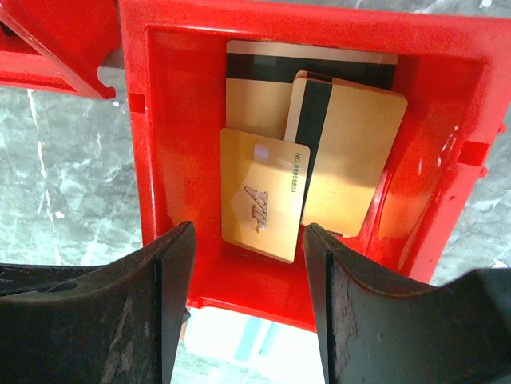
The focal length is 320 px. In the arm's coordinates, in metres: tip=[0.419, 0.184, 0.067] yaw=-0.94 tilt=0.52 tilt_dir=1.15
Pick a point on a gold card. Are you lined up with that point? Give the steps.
Gold card: pixel (263, 170)
Going straight down, the gripper lands at: (275, 190)
Error right in the picture ≈ -0.007 m
Error up in the picture ≈ 0.013 m
Picture right, in the arm's axes = (cos(yaw), sin(yaw)) = (cos(-0.94), sin(-0.94)) = (0.590, -0.808)
Picture up, in the arm's axes = (-sin(yaw), cos(yaw)) = (0.808, 0.590)
Move = error right × picture right + error up × picture up = -0.007 × (0.590, -0.808) + 0.013 × (0.808, 0.590) = (0.006, 0.013) m
Target = tip + move = (0.419, 0.184) + (0.006, 0.013) = (0.425, 0.197) m
Length of the move = √(0.006² + 0.013²) = 0.014 m
Lined up (within 0.02 m)? 0.014 < 0.02, so yes
